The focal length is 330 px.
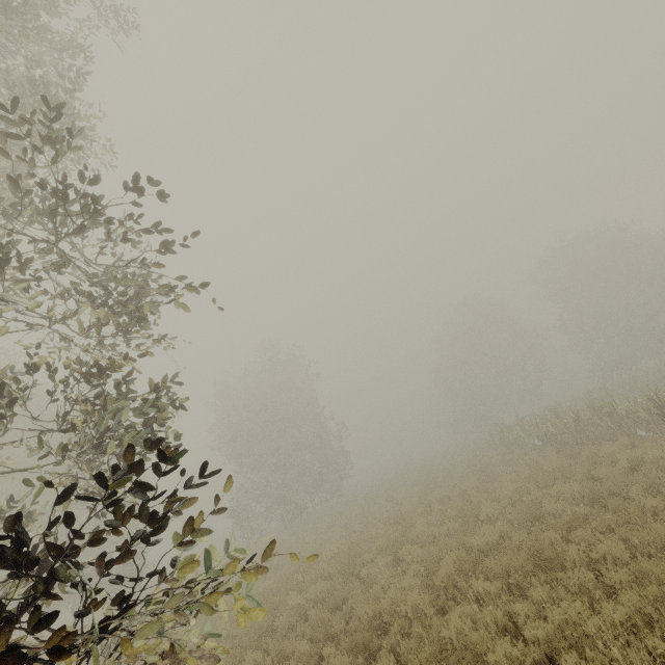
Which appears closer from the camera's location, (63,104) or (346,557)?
(63,104)

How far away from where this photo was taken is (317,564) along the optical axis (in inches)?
473

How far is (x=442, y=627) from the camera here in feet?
17.9

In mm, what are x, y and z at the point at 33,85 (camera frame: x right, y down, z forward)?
(-5815, -4804, 6473)

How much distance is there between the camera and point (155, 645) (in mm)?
3188

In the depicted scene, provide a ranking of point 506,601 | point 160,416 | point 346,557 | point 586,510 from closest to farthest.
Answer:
1. point 160,416
2. point 506,601
3. point 586,510
4. point 346,557

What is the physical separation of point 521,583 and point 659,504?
3299mm

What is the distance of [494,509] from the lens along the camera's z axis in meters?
10.5

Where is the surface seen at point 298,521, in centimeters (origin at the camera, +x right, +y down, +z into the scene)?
(-304, 1700, 2997)

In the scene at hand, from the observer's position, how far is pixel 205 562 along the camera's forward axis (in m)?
2.82

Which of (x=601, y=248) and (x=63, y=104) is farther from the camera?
(x=601, y=248)

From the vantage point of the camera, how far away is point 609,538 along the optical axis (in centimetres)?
611

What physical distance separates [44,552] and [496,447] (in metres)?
27.6

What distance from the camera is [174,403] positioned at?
16.7 ft

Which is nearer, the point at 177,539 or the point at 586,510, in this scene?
the point at 177,539

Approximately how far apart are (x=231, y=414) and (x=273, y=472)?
8.16m

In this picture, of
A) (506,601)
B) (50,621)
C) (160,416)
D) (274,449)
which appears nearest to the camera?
(50,621)
